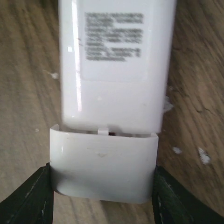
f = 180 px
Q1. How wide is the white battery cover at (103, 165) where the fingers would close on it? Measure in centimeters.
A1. 3.3cm.

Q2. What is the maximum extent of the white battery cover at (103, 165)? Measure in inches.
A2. 2.1in.

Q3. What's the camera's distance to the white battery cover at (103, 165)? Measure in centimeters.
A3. 8.8cm.

